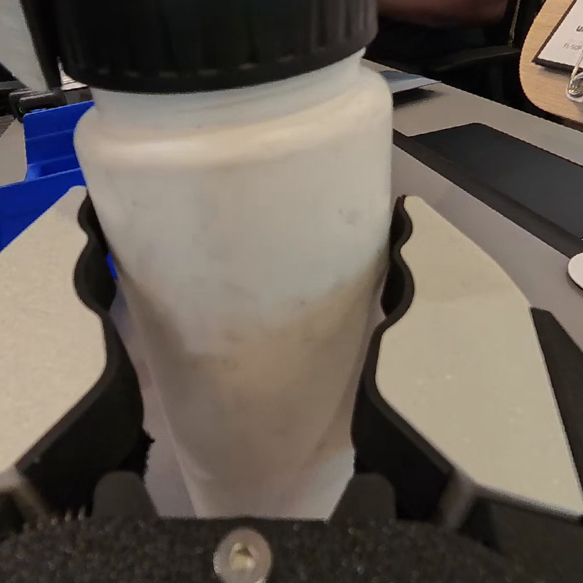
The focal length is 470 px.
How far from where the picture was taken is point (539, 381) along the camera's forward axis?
0.261 ft

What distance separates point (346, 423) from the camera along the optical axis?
13.1cm

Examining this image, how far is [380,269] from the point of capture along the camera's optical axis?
0.117m

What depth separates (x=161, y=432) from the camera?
0.846 feet

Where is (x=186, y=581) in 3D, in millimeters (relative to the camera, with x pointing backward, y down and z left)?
(-51, 28, 11)

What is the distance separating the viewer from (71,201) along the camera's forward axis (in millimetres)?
109

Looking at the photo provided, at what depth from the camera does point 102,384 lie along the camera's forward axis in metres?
0.071

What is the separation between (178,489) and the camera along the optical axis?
0.233 metres

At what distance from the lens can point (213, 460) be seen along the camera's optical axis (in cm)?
13.1

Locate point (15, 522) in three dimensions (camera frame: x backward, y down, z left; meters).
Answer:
(-0.061, 0.029, 0.035)

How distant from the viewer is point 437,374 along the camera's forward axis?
0.258 feet
